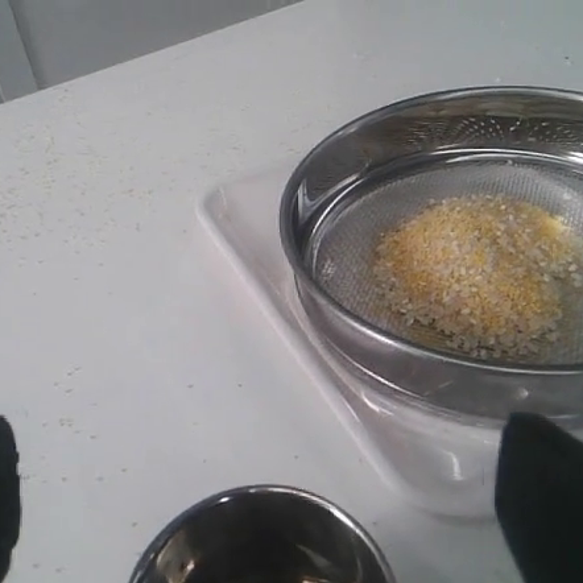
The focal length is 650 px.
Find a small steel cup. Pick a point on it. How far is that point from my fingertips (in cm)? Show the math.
Where the fingertips would meet: at (259, 460), depth ~ 12.0 cm
Small steel cup: at (260, 566), depth ~ 19.8 cm
Forward = object depth - fingertip depth = 19.8 - 12.0 = 7.8 cm
Right of the fingertips ~ 0.1 cm
Down from the fingertips ~ 5.3 cm
Total distance = sqrt(forward**2 + right**2 + down**2) = sqrt(7.8**2 + 0.1**2 + 5.3**2) = 9.4 cm
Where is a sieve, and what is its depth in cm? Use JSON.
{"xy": [462, 375], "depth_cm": 25.1}
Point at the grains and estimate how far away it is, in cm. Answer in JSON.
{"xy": [475, 271], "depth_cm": 32.0}
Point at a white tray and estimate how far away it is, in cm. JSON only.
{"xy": [265, 251], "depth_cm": 37.4}
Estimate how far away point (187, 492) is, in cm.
27.2
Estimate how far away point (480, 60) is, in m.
0.54
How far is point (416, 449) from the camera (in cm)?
27.8
